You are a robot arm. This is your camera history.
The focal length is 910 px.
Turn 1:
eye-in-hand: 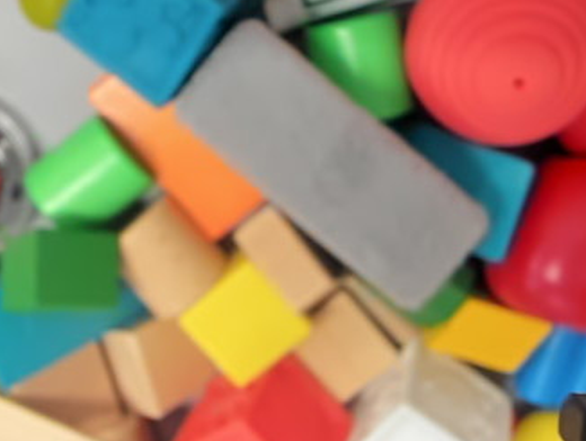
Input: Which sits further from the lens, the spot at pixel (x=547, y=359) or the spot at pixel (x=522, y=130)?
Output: The spot at pixel (x=547, y=359), it's more distant.
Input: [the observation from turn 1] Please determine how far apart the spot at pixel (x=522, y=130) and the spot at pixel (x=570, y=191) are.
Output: Somewhere around 0.039 meters.
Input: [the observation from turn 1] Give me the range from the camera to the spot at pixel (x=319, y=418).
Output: I'd estimate 0.427 meters.
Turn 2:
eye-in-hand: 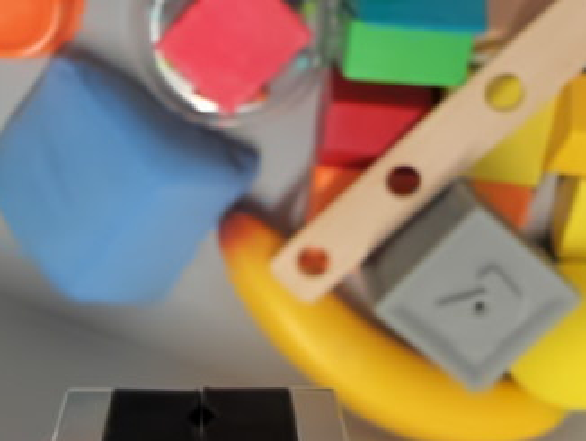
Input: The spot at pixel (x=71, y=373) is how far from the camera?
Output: 0.377 meters.
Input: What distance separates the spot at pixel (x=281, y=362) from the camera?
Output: Estimated at 0.422 meters.
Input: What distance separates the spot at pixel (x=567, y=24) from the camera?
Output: About 0.332 meters from the camera.
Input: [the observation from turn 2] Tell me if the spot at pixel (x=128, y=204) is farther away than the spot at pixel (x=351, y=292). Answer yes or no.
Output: No.
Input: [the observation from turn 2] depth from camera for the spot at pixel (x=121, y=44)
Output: Looks like 0.371 meters.
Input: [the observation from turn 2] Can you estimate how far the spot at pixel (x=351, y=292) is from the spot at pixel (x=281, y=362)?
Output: Approximately 0.049 meters.
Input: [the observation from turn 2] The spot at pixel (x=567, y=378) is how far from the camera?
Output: 0.388 meters from the camera.
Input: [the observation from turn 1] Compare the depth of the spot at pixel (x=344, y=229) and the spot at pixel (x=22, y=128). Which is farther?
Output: Looks like the spot at pixel (x=22, y=128).
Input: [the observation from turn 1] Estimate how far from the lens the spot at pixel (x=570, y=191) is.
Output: Around 0.386 meters.
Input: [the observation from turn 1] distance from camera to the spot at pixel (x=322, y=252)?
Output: Somewhere near 0.412 meters.
